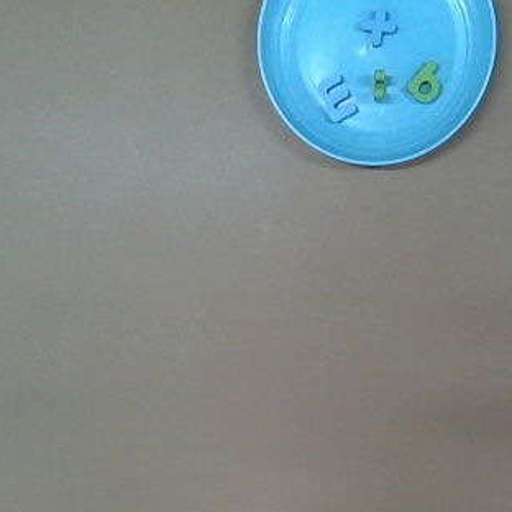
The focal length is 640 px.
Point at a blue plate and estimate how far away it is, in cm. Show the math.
Location: (376, 35)
Endpoints: (258, 55), (494, 55)
Apparent span = 494 - 258 = 236 px
Real span ≈ 19.8 cm
Depth = focal length * real span / apparent span = 640 * 19.8 / 236 = 53.7 cm
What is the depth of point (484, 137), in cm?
56.1
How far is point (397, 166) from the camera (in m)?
0.570
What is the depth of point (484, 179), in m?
0.568
